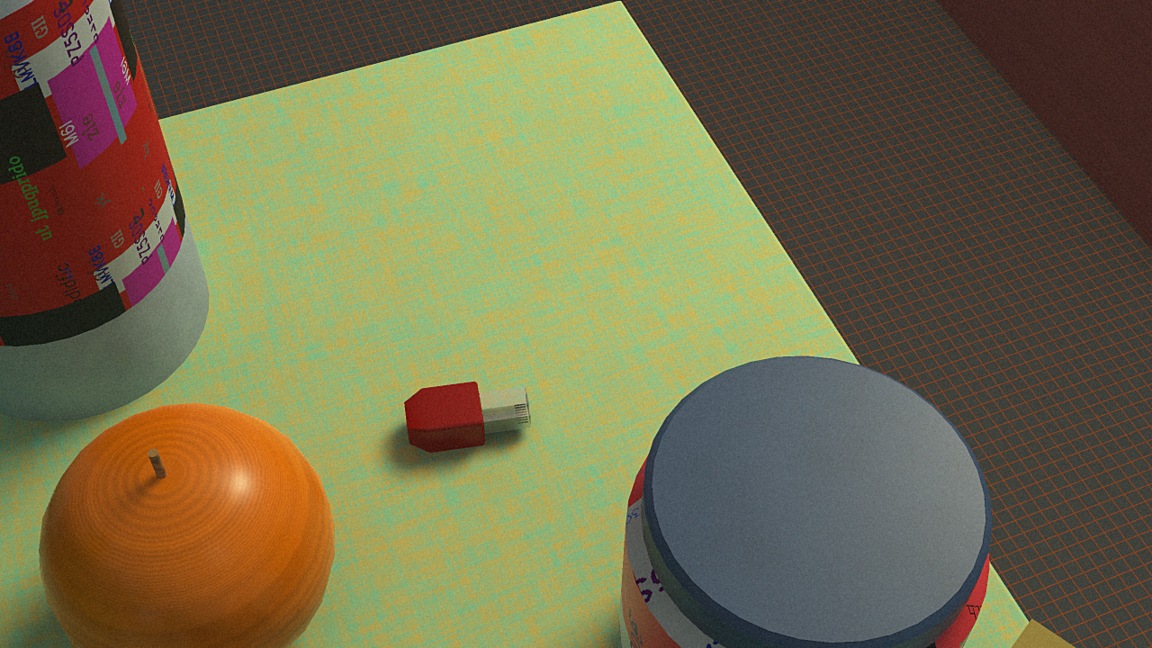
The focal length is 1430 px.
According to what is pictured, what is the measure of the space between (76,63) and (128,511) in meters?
0.12

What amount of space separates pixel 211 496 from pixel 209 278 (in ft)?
0.50

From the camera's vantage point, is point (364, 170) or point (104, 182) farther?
point (364, 170)

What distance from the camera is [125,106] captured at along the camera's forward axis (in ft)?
1.31

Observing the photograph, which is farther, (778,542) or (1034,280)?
(1034,280)

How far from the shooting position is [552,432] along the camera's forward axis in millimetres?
458

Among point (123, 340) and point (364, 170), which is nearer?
point (123, 340)

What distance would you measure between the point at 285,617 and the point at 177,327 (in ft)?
0.43

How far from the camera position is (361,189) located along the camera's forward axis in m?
0.52

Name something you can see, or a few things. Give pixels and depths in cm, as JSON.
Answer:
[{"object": "plug", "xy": [463, 415], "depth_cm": 44.6}]

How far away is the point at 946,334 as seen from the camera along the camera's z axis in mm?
1640

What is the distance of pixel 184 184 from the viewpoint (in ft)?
1.72

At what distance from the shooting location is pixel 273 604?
1.203ft

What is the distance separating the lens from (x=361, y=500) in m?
0.44

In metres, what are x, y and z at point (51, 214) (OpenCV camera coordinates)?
(-0.144, -0.030, 0.393)

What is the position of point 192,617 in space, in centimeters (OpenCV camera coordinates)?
(-9.6, 7.3, 35.6)

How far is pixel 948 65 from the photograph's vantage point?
1924 millimetres

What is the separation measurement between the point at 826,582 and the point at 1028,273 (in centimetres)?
146.6
